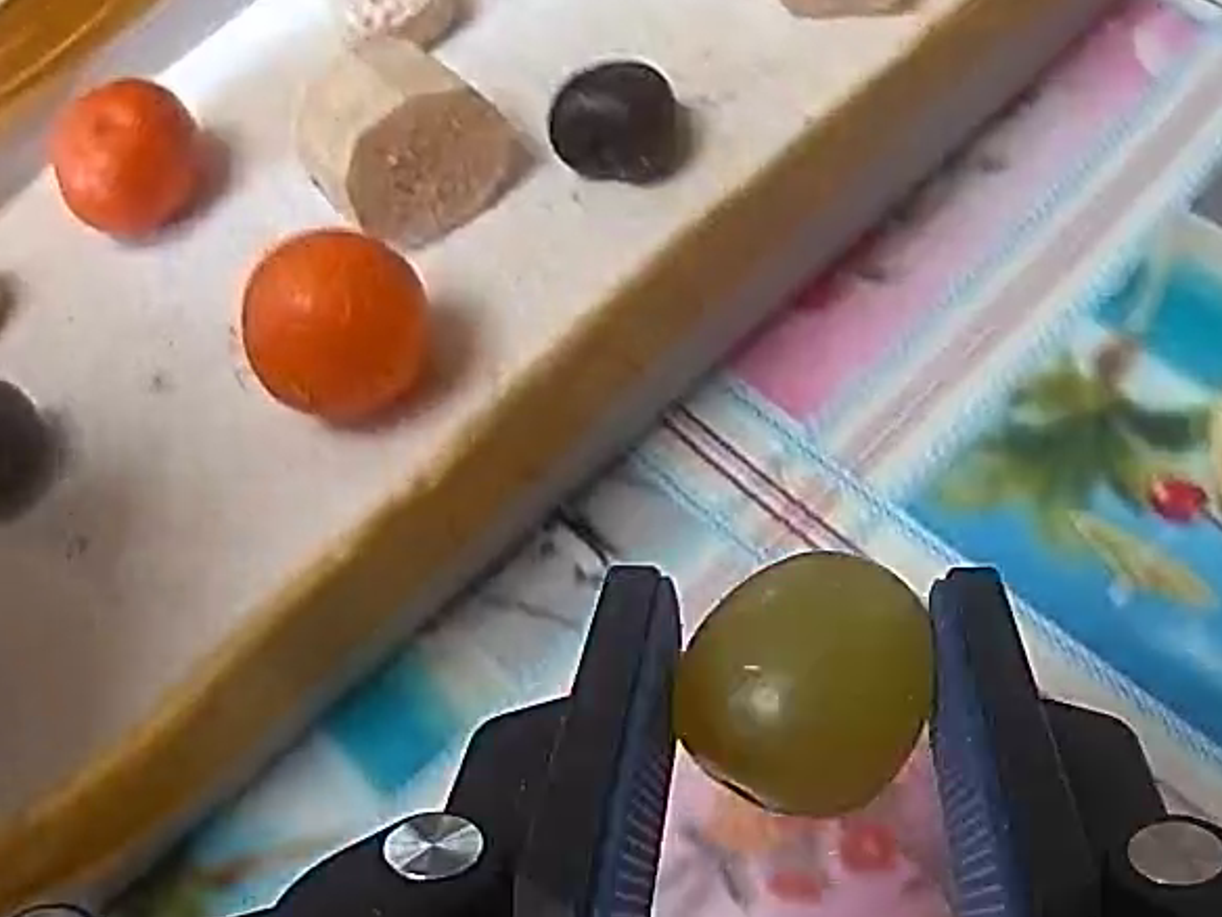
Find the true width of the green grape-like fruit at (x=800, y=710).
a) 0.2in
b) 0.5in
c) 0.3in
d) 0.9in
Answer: d
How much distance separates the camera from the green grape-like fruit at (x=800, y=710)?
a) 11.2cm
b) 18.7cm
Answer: a
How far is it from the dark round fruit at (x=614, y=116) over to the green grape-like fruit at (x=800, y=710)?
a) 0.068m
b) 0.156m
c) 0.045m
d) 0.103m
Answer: b
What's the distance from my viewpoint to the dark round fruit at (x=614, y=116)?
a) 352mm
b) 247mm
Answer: b
